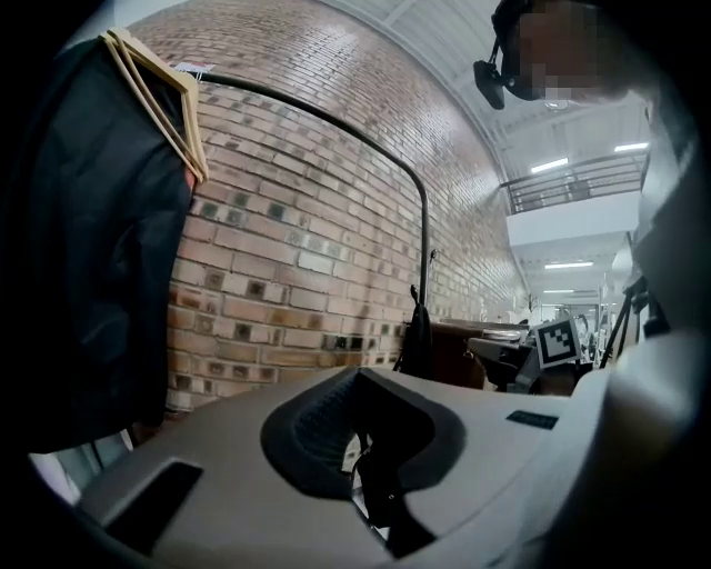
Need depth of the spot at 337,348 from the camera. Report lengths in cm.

57.2 cm

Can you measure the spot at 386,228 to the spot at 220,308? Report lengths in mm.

682 mm

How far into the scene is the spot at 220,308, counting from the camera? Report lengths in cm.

38.4 cm

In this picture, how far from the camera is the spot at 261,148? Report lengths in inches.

17.1 in

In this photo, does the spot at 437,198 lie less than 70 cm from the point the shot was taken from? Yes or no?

No

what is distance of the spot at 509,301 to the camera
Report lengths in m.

2.348 m

